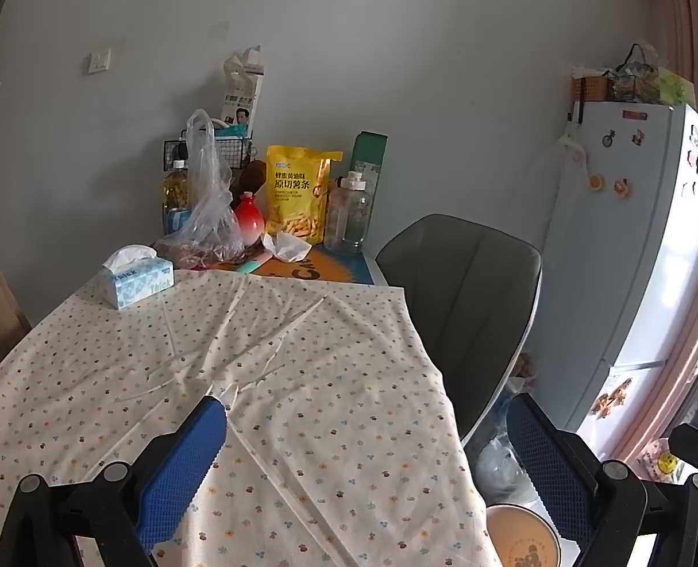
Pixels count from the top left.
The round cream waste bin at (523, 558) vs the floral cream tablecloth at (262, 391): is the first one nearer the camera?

No.

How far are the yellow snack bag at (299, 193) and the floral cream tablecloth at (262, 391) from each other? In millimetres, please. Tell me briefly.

Roughly 642 mm in a straight line.

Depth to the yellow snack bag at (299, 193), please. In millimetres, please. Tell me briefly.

The depth is 943 mm.

